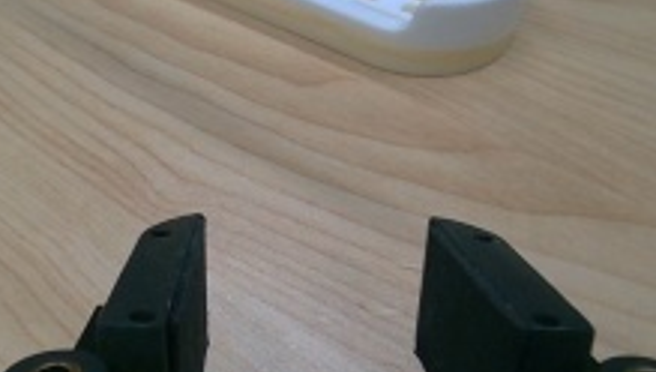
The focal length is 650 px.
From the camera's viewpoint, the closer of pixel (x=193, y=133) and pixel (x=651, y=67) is pixel (x=193, y=133).
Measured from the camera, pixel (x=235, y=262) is 16.0 centimeters away.
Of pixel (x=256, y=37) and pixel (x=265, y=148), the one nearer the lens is pixel (x=265, y=148).
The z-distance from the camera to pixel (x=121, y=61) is 21.6 centimeters.
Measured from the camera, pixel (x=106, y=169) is 18.1 centimeters away.
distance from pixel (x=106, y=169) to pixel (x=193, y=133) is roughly 2.8 centimeters
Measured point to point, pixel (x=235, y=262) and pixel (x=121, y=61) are 9.4 centimeters apart.
